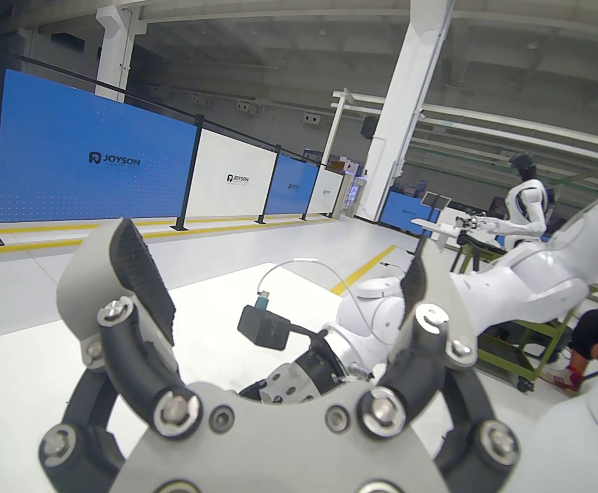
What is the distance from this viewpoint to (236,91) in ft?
32.084

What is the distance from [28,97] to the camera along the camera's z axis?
1.370 metres

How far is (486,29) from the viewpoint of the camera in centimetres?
630.9

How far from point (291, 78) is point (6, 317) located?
10.142 meters

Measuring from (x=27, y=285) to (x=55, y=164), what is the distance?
0.849 metres

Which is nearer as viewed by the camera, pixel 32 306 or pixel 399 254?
pixel 32 306

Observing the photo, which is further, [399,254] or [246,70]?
[246,70]

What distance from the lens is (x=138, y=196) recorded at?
2256 mm

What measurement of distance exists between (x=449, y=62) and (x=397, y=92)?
297.0 centimetres

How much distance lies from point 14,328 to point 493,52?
408.40 inches

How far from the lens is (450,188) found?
7.985 meters

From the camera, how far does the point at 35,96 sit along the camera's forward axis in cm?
139.5

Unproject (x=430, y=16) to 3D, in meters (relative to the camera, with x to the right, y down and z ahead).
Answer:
(2.911, -5.033, 5.496)

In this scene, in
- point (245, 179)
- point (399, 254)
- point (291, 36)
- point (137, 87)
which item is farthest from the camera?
point (137, 87)

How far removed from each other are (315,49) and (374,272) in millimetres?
8606

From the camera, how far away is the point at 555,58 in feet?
20.633

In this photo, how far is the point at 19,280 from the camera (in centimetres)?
129.4

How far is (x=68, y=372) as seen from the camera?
0.358m

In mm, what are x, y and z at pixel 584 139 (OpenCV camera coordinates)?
(6056, -2239, 5372)

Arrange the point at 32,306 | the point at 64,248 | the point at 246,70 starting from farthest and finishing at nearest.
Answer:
the point at 246,70, the point at 64,248, the point at 32,306

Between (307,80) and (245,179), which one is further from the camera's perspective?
(307,80)

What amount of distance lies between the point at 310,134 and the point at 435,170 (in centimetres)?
414.2

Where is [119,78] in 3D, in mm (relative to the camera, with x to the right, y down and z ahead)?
(-6957, -6480, 9546)
